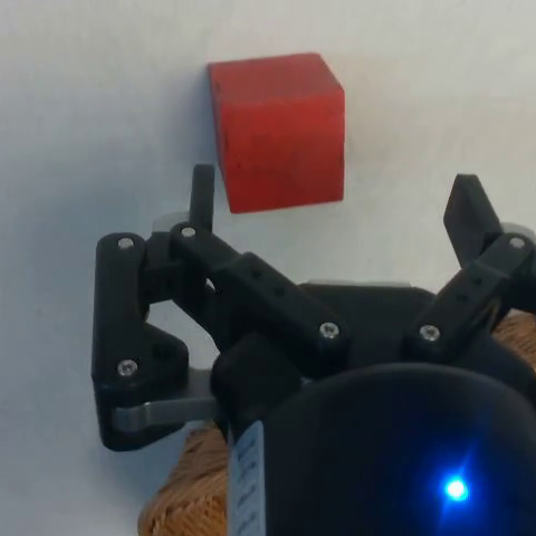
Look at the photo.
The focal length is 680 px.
### Tell me how wide the cube is.
5 cm wide.

### Depth of the cube from the viewer?
Looks like 26 cm.

